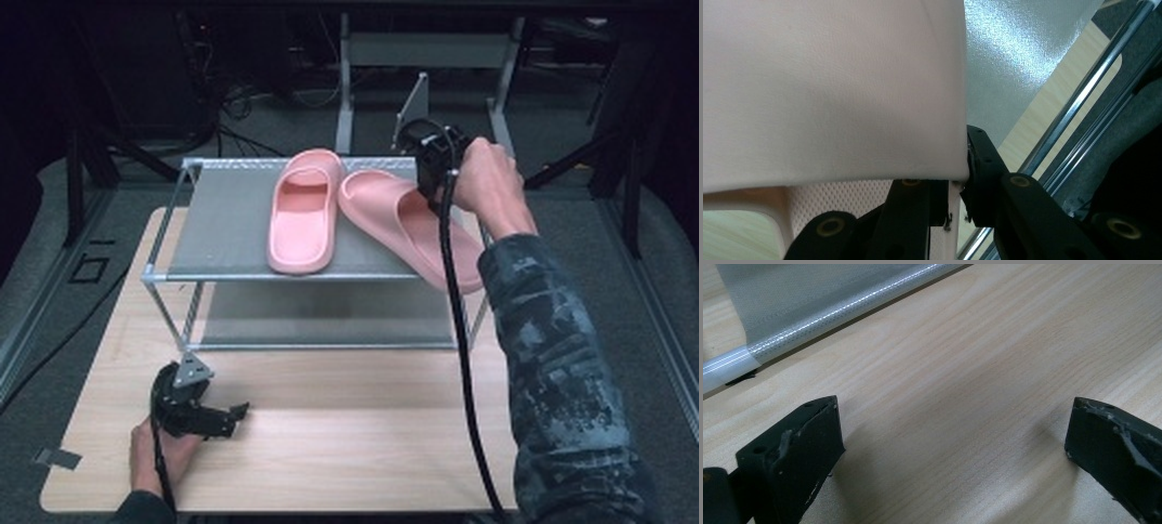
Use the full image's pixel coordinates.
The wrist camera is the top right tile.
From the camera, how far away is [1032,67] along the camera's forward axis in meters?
0.16

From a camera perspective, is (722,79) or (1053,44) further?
(1053,44)

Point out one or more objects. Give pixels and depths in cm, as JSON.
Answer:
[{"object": "pink slipper", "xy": [827, 91], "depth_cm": 6.6}, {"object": "rack", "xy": [1090, 85], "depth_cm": 16.5}]

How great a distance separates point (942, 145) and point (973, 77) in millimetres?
90

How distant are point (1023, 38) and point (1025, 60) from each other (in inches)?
0.58

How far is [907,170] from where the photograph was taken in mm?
73

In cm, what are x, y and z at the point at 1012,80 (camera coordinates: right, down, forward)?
(5.4, -3.3, 15.9)

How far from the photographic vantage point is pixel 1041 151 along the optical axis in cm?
18.5

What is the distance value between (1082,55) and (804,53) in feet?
1.30

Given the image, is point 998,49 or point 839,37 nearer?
point 839,37

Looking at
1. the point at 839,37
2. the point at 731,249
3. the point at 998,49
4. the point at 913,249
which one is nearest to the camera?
the point at 913,249

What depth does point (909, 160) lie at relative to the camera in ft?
0.24

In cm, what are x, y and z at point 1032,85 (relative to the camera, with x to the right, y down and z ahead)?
(6.9, -3.1, 16.2)

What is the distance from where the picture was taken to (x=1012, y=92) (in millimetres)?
160

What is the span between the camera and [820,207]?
0.14 metres

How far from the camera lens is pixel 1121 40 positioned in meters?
0.16

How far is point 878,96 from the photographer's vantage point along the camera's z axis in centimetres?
7.0
